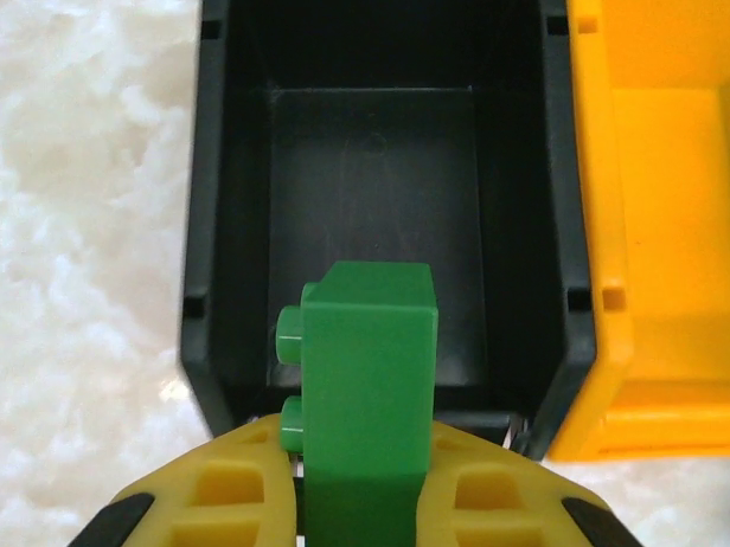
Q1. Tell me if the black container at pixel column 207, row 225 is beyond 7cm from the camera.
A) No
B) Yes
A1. B)

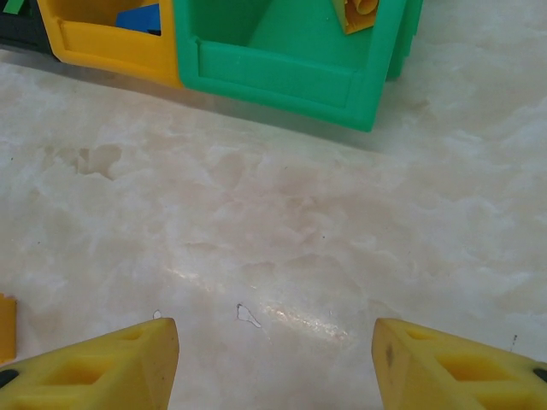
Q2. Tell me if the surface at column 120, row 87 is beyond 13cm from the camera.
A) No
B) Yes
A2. B)

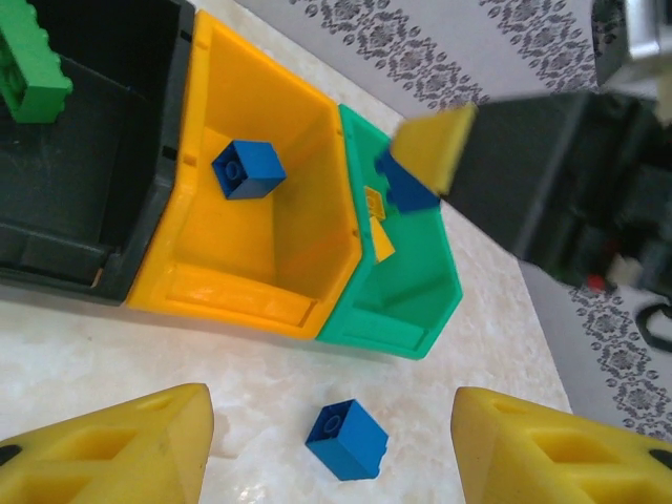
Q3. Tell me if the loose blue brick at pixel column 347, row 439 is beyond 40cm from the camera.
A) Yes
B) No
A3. B)

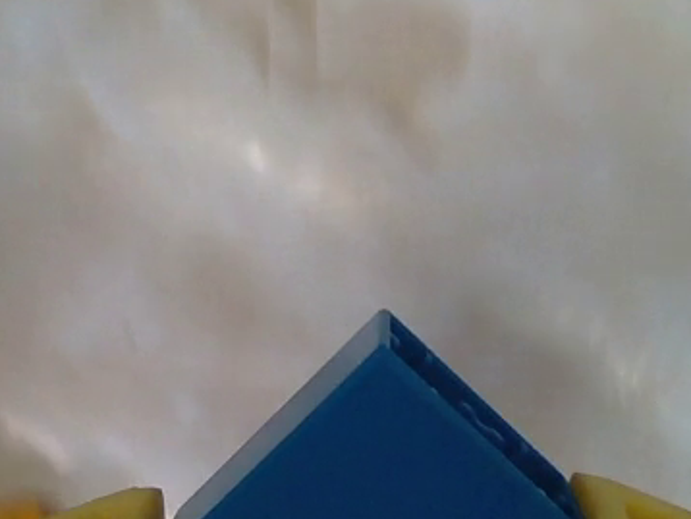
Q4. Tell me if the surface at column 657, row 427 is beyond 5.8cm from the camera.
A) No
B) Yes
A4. B)

